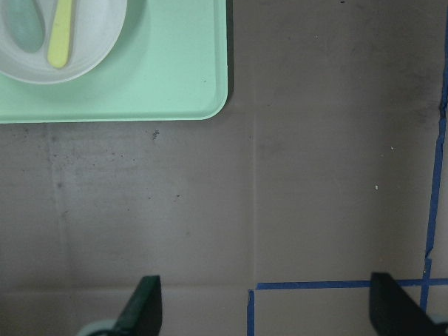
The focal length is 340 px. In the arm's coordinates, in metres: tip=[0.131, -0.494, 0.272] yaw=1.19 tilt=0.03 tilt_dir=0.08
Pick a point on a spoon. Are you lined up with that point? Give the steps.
Spoon: pixel (24, 18)
Where the gripper would land: (246, 177)
Offset right in the picture ≈ -0.249 m
Offset up in the picture ≈ 0.194 m
Picture right, in the arm's axes = (cos(yaw), sin(yaw)) = (cos(1.19), sin(1.19)) = (0.372, 0.928)
Picture up, in the arm's axes = (-sin(yaw), cos(yaw)) = (-0.928, 0.372)
Move = offset right × picture right + offset up × picture up = -0.249 × (0.372, 0.928) + 0.194 × (-0.928, 0.372) = (-0.273, -0.159) m
Target = tip + move = (0.131, -0.494) + (-0.273, -0.159) = (-0.142, -0.653) m
Length of the move = √((-0.273)² + (-0.159)²) = 0.316 m
Lined up (within 0.02 m)? 0.316 ≥ 0.02, so no
